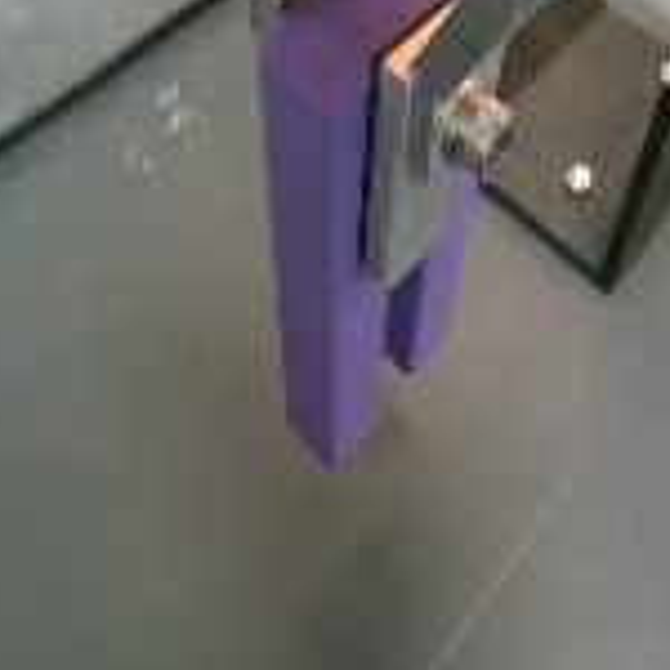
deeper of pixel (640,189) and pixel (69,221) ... pixel (69,221)
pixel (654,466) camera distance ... 0.244 metres
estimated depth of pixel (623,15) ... 0.352 metres
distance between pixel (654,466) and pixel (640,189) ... 0.072 metres
